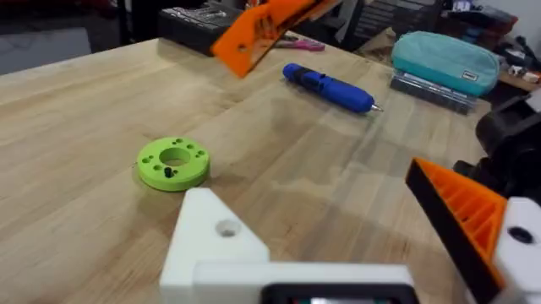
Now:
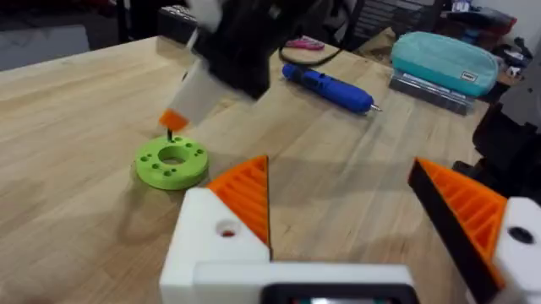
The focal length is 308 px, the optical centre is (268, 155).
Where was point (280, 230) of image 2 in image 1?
[281, 231]
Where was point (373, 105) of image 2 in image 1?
[373, 106]
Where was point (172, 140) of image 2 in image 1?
[174, 142]
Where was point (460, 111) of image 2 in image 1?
[461, 111]
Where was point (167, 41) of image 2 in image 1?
[168, 43]
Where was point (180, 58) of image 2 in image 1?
[181, 60]
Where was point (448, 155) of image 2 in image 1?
[449, 155]
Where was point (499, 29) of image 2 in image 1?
[500, 29]
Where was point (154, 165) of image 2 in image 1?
[155, 167]
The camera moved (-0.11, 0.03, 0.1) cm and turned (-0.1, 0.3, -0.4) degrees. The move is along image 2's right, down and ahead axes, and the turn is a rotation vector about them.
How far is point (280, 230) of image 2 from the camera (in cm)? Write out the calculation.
Match in image 1: (281, 231)
Lens distortion: small
Without the rotation = (281, 231) rotated by (0.1, -0.3, 0.4) degrees = (279, 230)
Shift in x = 279 - 280 = -1 px, too small to triangulate
Depth by eye ≈ 35.5 cm
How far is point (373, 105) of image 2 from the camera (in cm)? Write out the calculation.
Match in image 1: (373, 106)
Lens distortion: small
Without the rotation = (373, 106) rotated by (0.1, -0.3, 0.4) degrees = (372, 106)
Shift in x = 372 - 373 = -1 px, too small to triangulate
Depth by eye ≈ 63.7 cm
